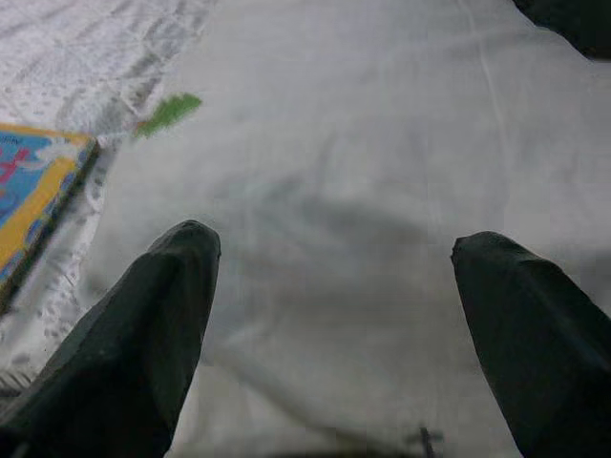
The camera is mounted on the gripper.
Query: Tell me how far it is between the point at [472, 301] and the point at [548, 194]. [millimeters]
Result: 94 millimeters
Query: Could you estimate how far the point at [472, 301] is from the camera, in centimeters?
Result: 9.3 centimeters
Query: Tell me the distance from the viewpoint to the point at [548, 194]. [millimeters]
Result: 159 millimeters
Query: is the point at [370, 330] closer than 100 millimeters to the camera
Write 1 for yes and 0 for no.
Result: 0
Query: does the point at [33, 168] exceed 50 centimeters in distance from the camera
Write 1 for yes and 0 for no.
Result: 0
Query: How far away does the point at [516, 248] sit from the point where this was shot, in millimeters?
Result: 84 millimeters
